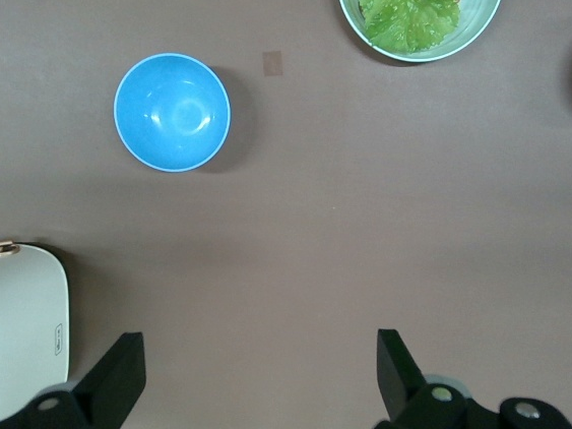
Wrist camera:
Q1. the blue bowl at (171,112), width
In inches, please. Reply in plain English.
A1. It measures about 5.2 in.

